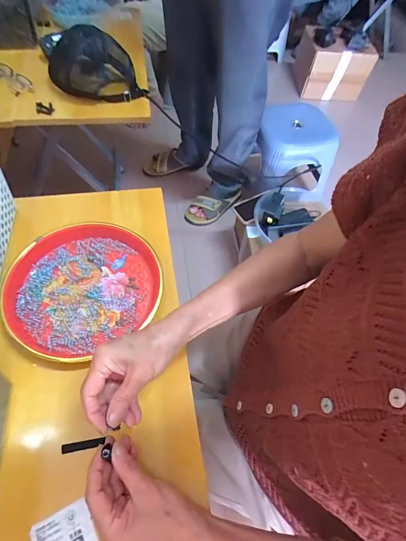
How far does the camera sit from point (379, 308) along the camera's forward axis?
223 mm

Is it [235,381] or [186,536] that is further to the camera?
[235,381]

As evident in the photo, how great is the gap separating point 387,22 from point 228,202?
1845mm

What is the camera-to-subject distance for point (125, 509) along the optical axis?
0.287 metres

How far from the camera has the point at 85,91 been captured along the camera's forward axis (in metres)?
0.691

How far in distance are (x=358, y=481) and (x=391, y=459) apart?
3.9cm

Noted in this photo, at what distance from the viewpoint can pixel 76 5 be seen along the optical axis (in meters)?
0.892

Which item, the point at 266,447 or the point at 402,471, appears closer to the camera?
the point at 402,471

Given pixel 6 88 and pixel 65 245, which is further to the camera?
pixel 6 88

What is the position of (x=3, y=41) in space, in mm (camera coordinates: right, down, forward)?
(-526, -604, 797)

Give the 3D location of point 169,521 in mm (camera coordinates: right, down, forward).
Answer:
(-31, 232, 279)

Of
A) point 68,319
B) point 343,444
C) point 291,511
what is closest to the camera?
point 343,444

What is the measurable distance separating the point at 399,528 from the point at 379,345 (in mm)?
114

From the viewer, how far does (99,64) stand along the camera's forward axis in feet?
2.481

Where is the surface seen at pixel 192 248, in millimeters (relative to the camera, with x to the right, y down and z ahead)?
(-44, -83, 1187)

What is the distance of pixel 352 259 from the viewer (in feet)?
0.856

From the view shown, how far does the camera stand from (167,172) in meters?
1.348

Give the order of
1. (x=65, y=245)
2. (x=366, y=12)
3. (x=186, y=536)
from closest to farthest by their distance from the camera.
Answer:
(x=186, y=536)
(x=65, y=245)
(x=366, y=12)

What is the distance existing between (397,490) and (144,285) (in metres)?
0.362

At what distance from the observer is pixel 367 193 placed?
0.771 feet

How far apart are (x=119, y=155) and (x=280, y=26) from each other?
0.784 meters

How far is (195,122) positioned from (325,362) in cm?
111.0

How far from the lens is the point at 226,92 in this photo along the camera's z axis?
2.994 feet
